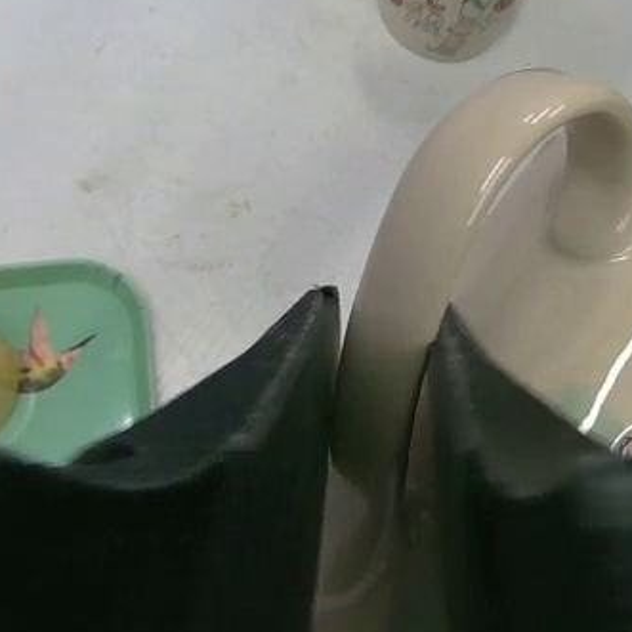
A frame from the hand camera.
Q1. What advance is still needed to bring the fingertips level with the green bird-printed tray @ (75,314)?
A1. Still 16.7 cm.

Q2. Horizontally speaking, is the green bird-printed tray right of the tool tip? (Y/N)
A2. N

